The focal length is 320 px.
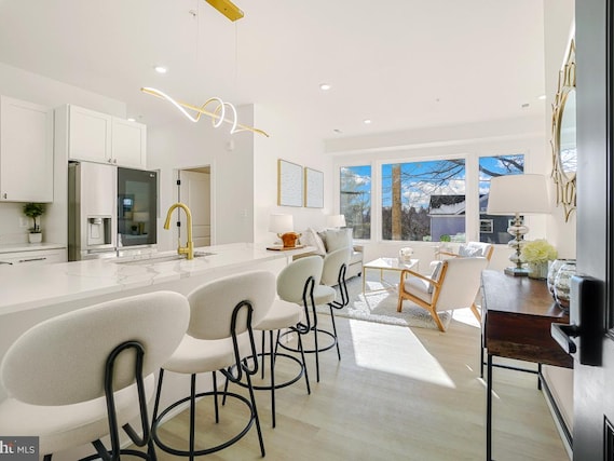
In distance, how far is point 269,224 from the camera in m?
4.76

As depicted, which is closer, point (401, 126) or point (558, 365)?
point (558, 365)

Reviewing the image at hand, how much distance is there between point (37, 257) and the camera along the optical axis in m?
3.20

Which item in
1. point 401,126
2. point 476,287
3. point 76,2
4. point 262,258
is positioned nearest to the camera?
point 262,258

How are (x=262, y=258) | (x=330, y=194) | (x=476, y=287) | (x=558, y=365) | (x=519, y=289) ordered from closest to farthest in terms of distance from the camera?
(x=558, y=365), (x=519, y=289), (x=262, y=258), (x=476, y=287), (x=330, y=194)

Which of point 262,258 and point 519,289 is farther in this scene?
point 262,258

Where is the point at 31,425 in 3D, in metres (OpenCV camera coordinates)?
(-0.75, 0.53, 0.88)

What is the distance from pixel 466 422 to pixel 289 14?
3147mm

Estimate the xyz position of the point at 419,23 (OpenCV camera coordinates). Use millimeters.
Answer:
(959, -1768, 2735)

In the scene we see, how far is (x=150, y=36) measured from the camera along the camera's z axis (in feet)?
9.55

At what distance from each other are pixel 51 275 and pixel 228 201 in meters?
3.54

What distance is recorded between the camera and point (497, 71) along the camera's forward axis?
361 cm

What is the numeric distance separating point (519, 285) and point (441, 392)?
907 millimetres

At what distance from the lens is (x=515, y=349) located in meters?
1.26

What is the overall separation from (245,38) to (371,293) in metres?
3.59

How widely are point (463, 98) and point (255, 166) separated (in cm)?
306

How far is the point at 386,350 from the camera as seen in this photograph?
278cm

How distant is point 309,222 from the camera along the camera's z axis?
630 cm

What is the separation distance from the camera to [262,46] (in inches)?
123

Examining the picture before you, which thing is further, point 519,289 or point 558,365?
point 519,289

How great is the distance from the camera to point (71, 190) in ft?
11.2

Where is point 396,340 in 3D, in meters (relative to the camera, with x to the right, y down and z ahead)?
(0.84, 1.03, 2.99)

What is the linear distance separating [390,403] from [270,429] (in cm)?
76
